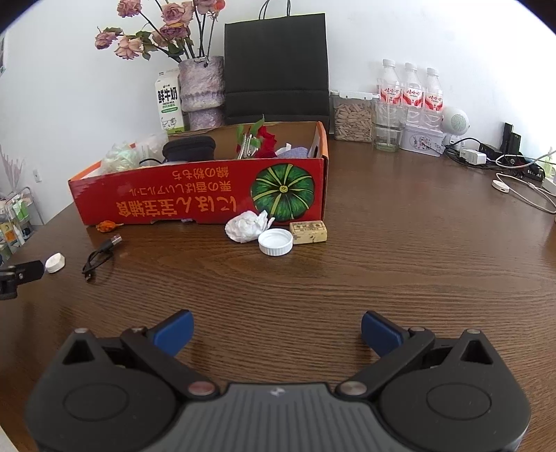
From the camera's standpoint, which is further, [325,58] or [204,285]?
[325,58]

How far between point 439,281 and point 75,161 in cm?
138.9

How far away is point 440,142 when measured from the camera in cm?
48.5

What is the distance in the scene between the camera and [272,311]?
0.17m

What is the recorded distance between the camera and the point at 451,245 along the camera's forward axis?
0.23m

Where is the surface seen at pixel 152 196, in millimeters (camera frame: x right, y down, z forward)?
(-138, -59, 254)

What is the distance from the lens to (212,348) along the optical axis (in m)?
0.15

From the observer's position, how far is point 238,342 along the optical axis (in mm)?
155

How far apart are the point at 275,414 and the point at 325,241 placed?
0.651ft

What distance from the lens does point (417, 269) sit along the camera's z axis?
0.20 m

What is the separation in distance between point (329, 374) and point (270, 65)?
0.63 meters

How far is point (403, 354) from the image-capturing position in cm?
6.9

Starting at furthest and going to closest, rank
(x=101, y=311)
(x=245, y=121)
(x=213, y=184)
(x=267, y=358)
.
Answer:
(x=245, y=121) > (x=213, y=184) > (x=101, y=311) > (x=267, y=358)

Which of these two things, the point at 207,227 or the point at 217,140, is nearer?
the point at 207,227

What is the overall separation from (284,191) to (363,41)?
1.964 feet

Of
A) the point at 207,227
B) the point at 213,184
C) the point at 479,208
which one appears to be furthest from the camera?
the point at 479,208

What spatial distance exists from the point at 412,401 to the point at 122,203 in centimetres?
31.9

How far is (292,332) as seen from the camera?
0.524ft

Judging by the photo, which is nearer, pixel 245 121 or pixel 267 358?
pixel 267 358

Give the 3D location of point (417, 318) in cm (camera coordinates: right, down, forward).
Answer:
(9.8, 4.7, 15.9)

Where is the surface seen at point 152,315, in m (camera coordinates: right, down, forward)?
(-0.094, 0.048, 0.173)

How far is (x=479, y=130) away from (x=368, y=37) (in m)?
0.42

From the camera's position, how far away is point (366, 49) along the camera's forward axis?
1.641ft
